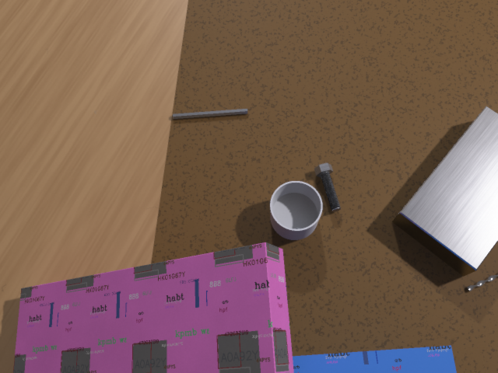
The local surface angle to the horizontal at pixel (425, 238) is 90°.
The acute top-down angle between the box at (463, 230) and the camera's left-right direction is 49°.
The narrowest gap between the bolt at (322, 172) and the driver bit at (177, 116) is 76 millimeters.
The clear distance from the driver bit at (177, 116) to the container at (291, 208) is 80 millimeters.
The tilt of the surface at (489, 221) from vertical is 90°.
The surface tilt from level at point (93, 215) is 0°.
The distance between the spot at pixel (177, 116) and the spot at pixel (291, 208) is 127 millimeters.
